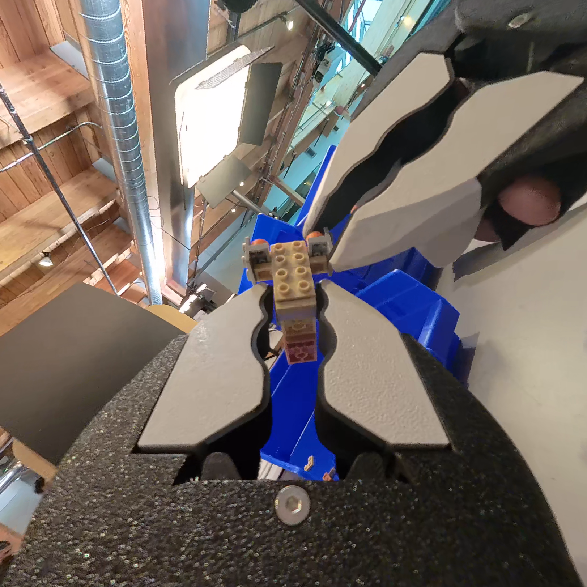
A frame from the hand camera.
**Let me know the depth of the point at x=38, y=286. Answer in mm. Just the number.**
3882

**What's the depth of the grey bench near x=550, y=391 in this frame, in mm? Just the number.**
196

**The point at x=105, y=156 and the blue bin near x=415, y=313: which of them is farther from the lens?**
point at x=105, y=156

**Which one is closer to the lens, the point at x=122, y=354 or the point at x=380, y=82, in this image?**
point at x=380, y=82

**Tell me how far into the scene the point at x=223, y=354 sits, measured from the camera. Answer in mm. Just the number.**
86

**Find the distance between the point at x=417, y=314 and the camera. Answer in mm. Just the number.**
322

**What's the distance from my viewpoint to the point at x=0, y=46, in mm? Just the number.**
2099

